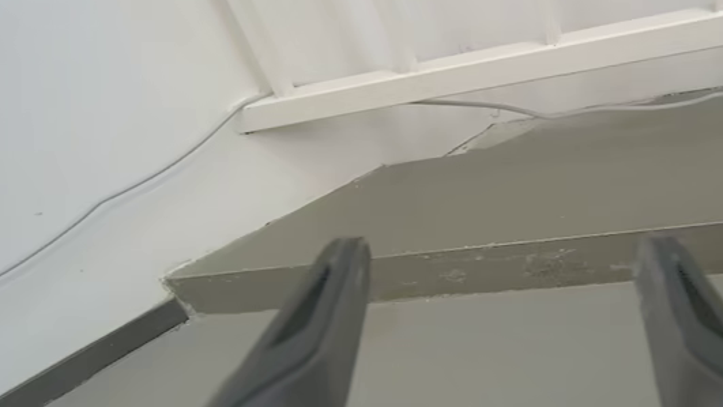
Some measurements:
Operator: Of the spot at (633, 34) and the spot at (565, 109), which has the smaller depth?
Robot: The spot at (633, 34).
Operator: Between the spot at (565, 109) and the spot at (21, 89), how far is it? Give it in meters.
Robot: Roughly 0.738 meters.
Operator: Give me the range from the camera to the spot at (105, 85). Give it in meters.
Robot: Roughly 0.901 meters.
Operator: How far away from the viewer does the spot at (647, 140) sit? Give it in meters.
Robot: Roughly 0.844 meters.
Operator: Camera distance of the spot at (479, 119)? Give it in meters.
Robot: Roughly 1.111 meters.
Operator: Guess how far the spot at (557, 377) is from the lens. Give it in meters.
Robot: Roughly 0.672 meters.
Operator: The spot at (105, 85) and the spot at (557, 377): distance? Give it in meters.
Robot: Roughly 0.658 meters.
